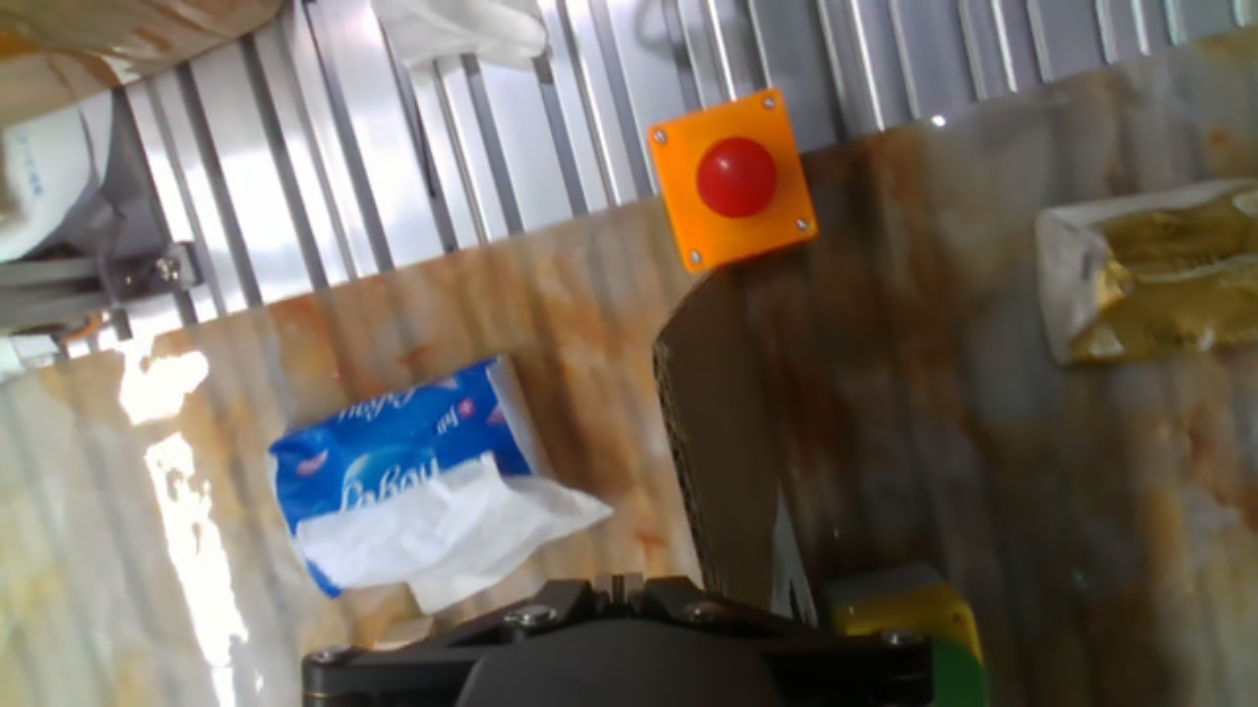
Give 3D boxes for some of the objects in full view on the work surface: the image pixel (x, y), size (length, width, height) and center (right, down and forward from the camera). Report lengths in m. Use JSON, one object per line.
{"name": "brown cardboard box", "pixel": [726, 456], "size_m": [0.114, 0.055, 0.286], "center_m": [0.043, 0.025, 0.391]}
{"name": "blue tissue pack", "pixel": [364, 454], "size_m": [0.137, 0.062, 0.055], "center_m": [-0.131, 0.053, 0.510]}

